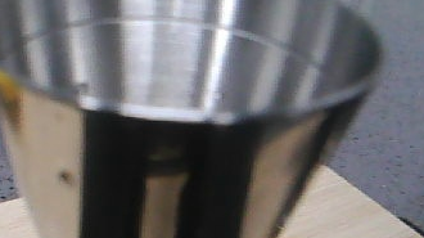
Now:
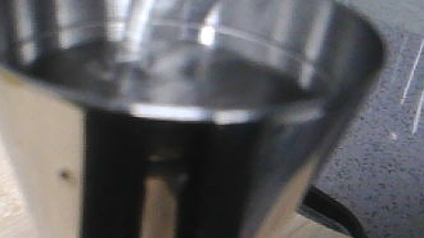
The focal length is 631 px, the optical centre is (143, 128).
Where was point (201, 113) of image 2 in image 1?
moved
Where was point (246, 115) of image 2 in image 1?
moved
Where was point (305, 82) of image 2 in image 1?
moved
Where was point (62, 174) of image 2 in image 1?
moved
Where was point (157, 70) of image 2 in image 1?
moved
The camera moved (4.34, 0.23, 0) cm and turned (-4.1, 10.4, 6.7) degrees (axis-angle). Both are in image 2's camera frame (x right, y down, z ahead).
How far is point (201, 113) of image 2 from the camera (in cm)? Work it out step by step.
In image 1: it moved, so can't triangulate
Depth ≈ 5.8 cm
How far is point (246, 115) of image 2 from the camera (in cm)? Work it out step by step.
In image 1: it moved, so can't triangulate
Depth ≈ 6.0 cm
